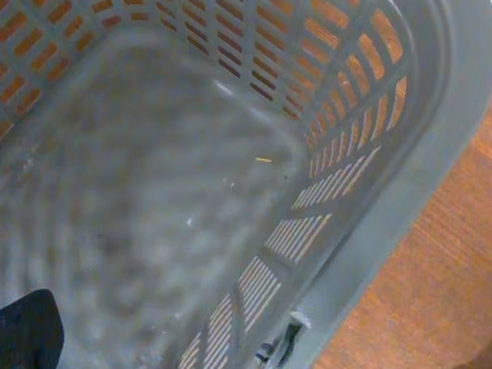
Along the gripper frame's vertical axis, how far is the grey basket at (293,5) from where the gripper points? Up: 1.2 in.
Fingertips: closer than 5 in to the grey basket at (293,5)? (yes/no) No.
